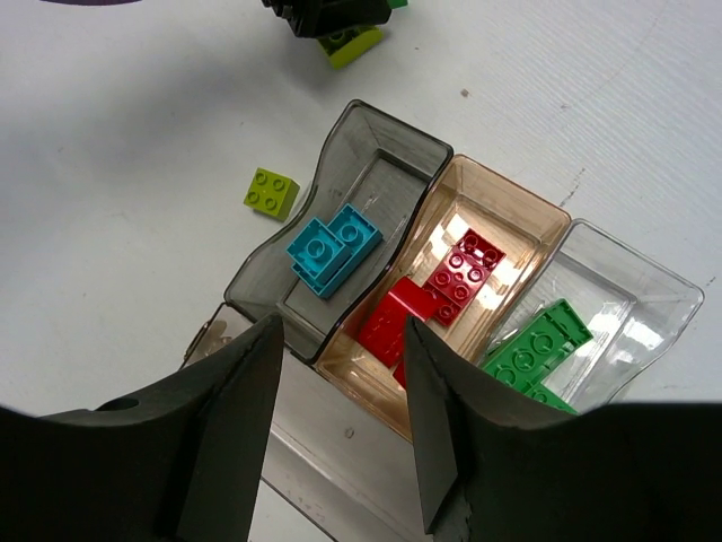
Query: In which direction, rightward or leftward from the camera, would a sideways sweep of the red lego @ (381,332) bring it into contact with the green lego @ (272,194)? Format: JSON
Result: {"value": "leftward"}
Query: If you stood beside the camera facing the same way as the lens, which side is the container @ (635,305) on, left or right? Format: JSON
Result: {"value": "right"}
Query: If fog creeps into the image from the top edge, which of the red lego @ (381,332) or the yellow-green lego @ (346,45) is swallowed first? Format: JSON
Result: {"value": "the yellow-green lego"}
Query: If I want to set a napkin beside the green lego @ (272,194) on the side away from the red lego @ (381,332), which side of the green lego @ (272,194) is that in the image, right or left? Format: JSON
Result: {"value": "left"}
